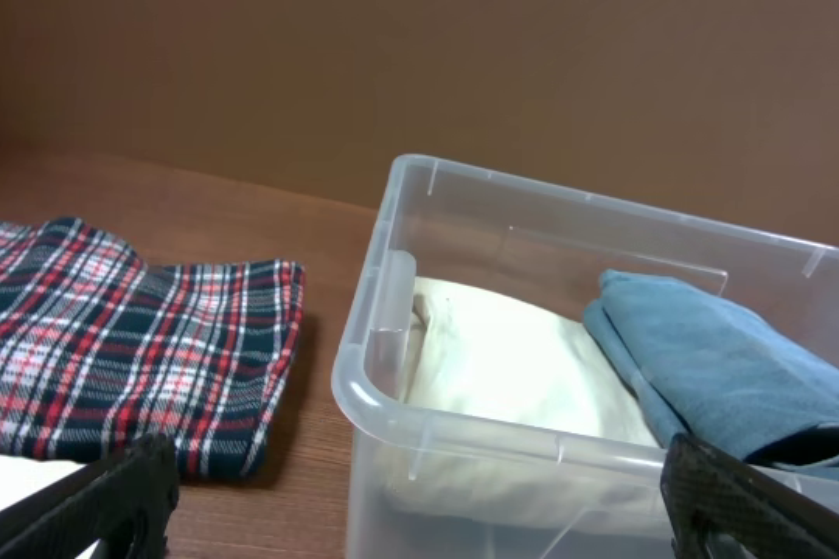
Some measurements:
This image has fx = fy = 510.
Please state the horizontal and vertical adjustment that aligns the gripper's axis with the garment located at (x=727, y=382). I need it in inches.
right: 6.7 inches, down: 4.0 inches
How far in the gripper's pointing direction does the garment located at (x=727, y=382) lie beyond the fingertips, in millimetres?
155 millimetres
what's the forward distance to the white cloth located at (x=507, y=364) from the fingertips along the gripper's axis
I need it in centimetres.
18.8 centimetres
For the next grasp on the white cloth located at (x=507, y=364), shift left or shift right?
right
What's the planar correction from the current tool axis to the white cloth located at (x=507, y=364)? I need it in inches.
right: 2.0 inches, down: 4.4 inches
